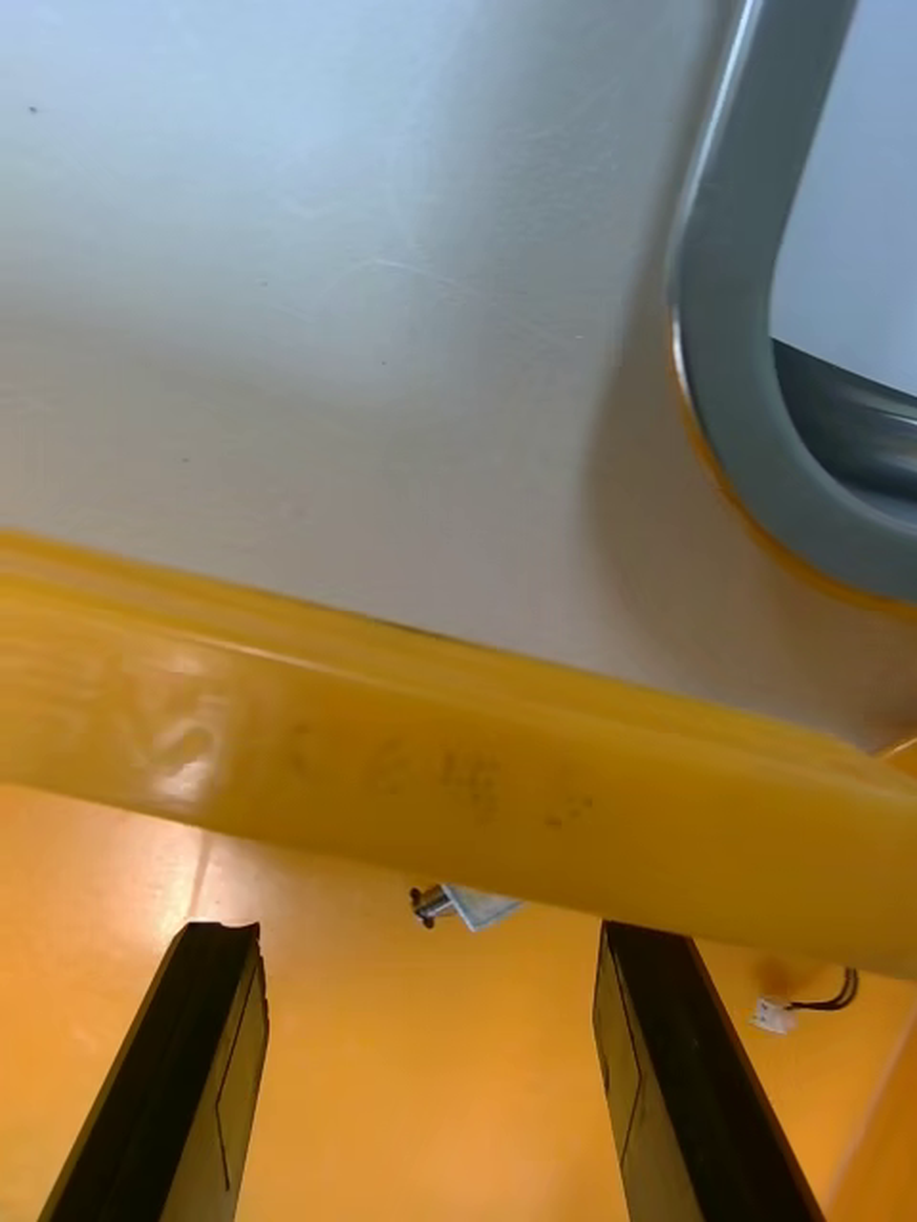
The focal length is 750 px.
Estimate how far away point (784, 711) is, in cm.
12.8
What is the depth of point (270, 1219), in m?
0.145
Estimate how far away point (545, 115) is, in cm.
10.8
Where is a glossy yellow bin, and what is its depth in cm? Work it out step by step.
Pixel: (214, 707)
Edge pixels: (430, 878), (485, 649)
Size in pixels = sqrt((485 - 430)^2 + (878 - 649)^2) = 236 px
Physical size ≈ 1.8 cm
Distance = focal length * physical size / size in pixels = 750 * 1.8 / 236 = 5.7 cm
